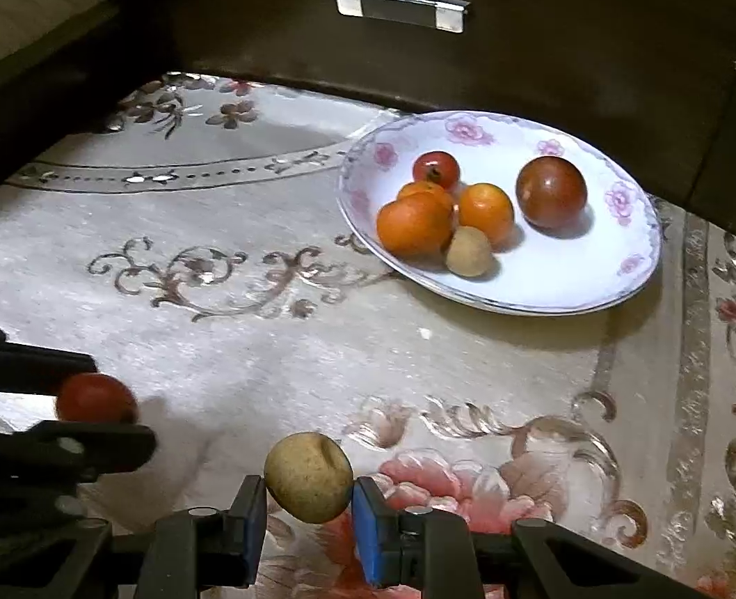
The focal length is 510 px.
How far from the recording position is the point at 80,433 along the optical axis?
0.13 m

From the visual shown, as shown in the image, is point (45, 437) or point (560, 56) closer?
point (45, 437)

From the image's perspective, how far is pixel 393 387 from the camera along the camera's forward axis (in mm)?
220

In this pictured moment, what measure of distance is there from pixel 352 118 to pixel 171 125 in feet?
0.47

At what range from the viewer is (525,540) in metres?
0.08

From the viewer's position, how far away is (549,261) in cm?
26.8

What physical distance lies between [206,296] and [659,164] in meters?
0.30

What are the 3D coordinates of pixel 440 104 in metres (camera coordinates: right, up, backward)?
(0.056, 0.146, -0.364)

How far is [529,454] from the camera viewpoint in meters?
0.20

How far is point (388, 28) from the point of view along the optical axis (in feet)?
1.10

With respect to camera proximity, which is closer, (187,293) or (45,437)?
(45,437)

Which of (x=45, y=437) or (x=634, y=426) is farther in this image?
(x=634, y=426)

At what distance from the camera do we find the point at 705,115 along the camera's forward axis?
26.9 cm

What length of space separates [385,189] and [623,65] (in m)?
0.18

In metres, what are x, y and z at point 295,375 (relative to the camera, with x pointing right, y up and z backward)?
(-0.032, -0.033, -0.224)

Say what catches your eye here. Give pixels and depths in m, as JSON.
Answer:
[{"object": "small tan fruit", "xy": [309, 476], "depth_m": 0.133}]

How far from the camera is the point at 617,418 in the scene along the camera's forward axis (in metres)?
0.21

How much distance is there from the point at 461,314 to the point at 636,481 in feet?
0.37
